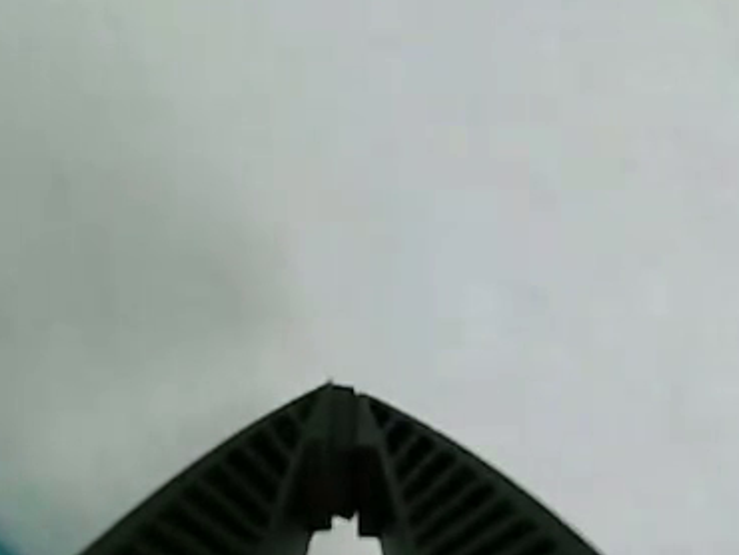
Which one is closer to the lens, the spot at (x=86, y=458) or the spot at (x=252, y=6), in this image? Use a full sentence.
=> In this photo, of the spot at (x=86, y=458) and the spot at (x=252, y=6), the one closer to the camera is the spot at (x=252, y=6).
Find the real distance, not the image one, between the spot at (x=714, y=378) and the spot at (x=252, y=6). Use a full sentence.
=> The real-world distance between the spot at (x=714, y=378) and the spot at (x=252, y=6) is approximately 93 mm.
Between the spot at (x=444, y=28) and the spot at (x=192, y=514), which is nearer the lens? Use a full sentence.
=> Weighing the spot at (x=192, y=514) against the spot at (x=444, y=28) for camera distance, the nearer is the spot at (x=192, y=514).
What distance is the spot at (x=714, y=378) from the camera at? Use a full sentence.
=> The picture puts the spot at (x=714, y=378) at a depth of 146 mm.
What is the distance between the camera and the spot at (x=494, y=492)? Use a full sentence.
=> The spot at (x=494, y=492) is at a depth of 105 mm.
What is the direct line distance between the spot at (x=464, y=22) and the spot at (x=444, y=28)? Use a full sentence.
=> The Euclidean distance from the spot at (x=464, y=22) to the spot at (x=444, y=28) measures 3 mm.
what is distance of the spot at (x=464, y=22) to the camera
Use a full sentence.
=> The depth of the spot at (x=464, y=22) is 133 mm.
